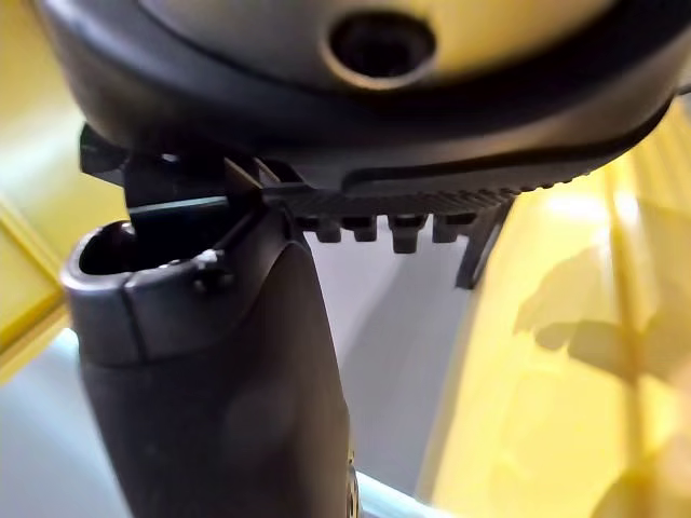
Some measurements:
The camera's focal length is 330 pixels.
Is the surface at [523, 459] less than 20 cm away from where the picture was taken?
yes
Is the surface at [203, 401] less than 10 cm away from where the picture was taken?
yes
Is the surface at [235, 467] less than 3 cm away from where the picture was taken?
no
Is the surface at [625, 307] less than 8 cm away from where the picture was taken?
no
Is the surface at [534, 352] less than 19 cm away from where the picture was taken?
yes
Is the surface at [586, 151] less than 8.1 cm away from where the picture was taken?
yes
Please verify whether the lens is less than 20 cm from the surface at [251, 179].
yes
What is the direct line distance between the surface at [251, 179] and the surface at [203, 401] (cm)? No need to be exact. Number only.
4
